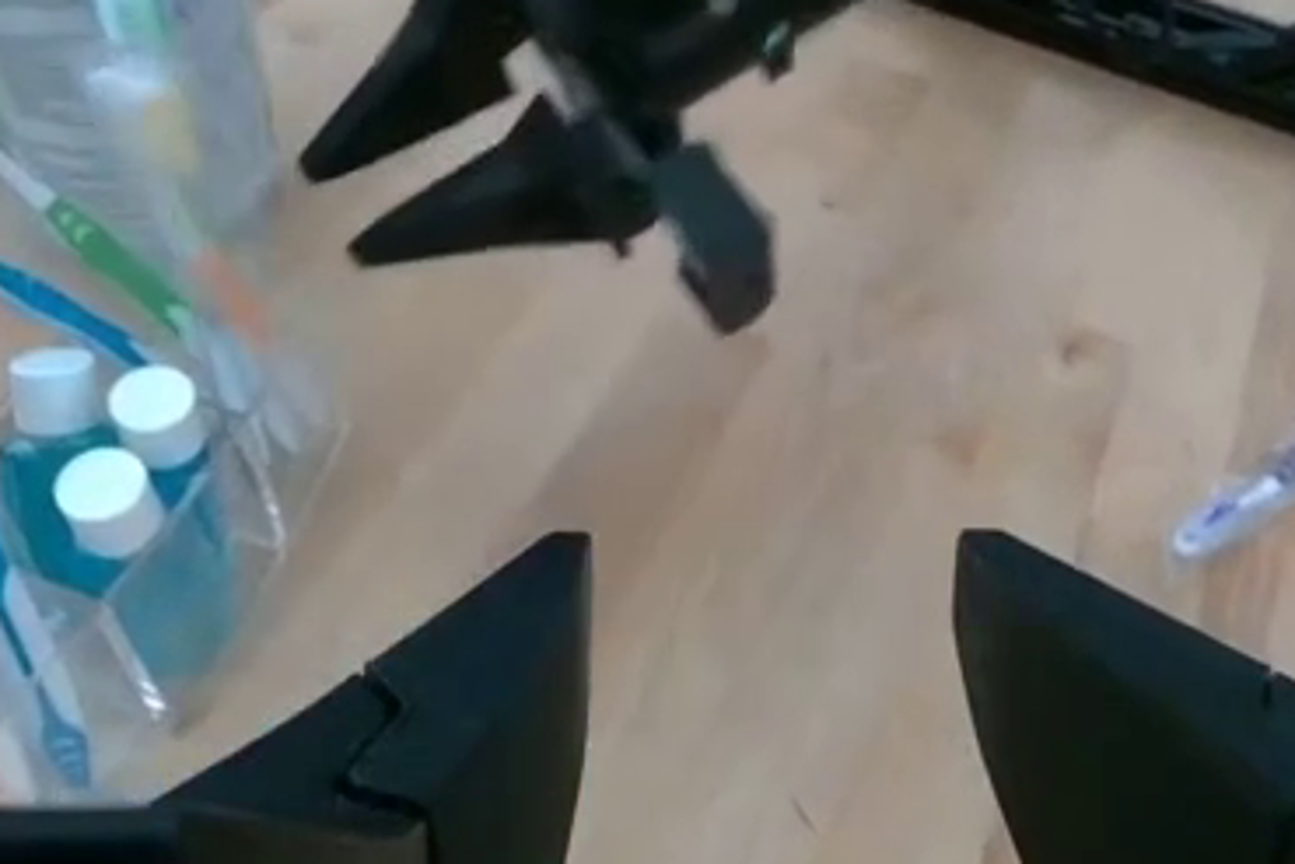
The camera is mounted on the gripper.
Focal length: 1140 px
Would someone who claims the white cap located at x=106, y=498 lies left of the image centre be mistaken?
no
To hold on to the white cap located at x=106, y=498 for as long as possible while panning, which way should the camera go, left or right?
left
